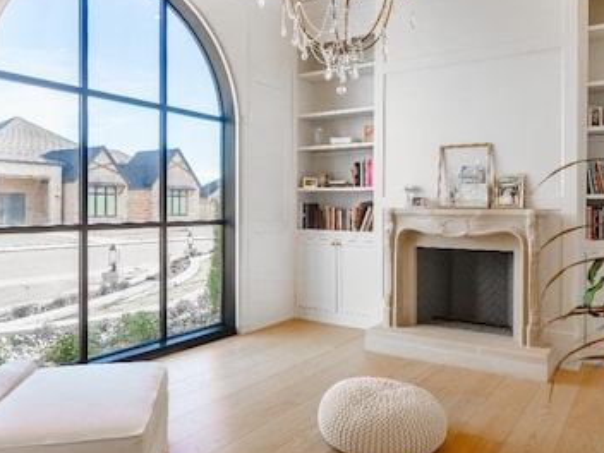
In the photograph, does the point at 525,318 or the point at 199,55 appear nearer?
the point at 525,318

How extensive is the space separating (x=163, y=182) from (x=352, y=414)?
2.51 m

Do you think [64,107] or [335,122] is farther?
[335,122]

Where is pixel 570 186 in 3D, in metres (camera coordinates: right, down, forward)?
(1.95, -0.29, 3.80)

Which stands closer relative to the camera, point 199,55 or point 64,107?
point 64,107

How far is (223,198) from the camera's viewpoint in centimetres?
483

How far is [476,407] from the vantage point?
3.14 meters

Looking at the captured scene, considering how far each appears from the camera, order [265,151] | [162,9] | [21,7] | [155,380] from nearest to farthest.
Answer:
[155,380] < [21,7] < [162,9] < [265,151]

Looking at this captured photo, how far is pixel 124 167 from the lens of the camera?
4.02 m

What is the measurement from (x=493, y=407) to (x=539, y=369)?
25.6 inches

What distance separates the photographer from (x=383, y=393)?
2.69 metres

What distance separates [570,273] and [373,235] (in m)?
1.69

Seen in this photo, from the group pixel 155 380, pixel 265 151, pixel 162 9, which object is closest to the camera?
pixel 155 380

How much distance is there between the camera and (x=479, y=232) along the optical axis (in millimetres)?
3949

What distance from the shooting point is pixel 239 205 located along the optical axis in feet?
15.6

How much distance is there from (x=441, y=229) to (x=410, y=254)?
41 cm

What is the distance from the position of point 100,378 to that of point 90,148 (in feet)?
6.33

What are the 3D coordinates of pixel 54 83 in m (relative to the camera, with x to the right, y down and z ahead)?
(-1.62, -0.94, 3.52)

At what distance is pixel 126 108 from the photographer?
13.1 ft

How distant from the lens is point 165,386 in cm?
256

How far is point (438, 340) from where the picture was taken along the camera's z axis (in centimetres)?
399

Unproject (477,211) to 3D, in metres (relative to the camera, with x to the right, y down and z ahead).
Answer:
(1.31, -0.11, 3.94)

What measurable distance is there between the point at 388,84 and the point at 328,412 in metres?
2.94
